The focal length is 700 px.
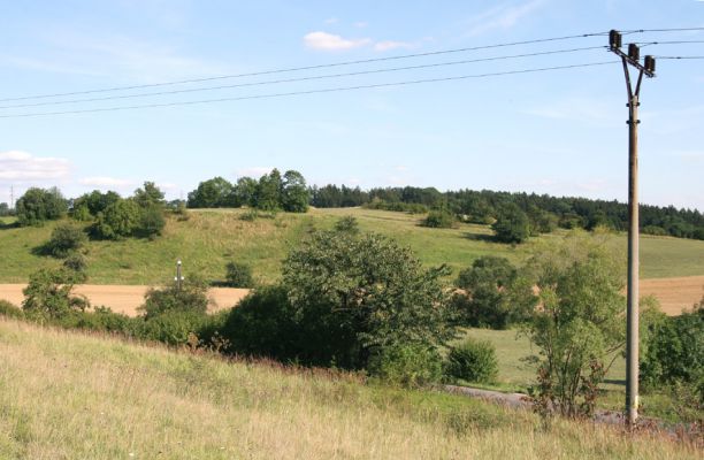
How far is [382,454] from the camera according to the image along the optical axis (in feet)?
26.3

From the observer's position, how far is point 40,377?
403 inches

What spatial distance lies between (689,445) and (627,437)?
2.56 ft

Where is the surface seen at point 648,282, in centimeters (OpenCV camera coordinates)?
(3255, 575, 7694)

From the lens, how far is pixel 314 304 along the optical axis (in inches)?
1093

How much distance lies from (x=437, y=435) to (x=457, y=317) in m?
18.6

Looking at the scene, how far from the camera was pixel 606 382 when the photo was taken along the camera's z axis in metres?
34.1

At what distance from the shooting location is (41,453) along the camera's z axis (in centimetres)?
648

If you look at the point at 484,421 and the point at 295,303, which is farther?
the point at 295,303

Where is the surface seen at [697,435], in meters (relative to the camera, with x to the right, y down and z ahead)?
(4.93, 2.93, 9.98)

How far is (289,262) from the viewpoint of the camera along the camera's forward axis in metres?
28.3

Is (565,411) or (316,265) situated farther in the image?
(316,265)

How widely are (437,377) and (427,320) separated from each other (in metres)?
2.75

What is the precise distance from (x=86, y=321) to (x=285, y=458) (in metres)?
27.1

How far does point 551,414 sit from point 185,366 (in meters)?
7.65

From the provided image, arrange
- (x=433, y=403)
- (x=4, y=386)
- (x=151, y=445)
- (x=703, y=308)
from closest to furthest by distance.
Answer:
(x=151, y=445)
(x=4, y=386)
(x=433, y=403)
(x=703, y=308)

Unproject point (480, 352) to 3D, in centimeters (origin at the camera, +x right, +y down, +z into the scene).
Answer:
(610, 582, 3328)

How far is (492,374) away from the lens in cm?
3325

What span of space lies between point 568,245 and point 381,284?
8583mm

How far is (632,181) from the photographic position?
1552 centimetres

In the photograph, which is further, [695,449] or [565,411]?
[565,411]

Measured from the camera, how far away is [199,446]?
744 centimetres

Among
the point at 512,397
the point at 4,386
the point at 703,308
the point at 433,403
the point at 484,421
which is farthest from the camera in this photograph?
the point at 703,308
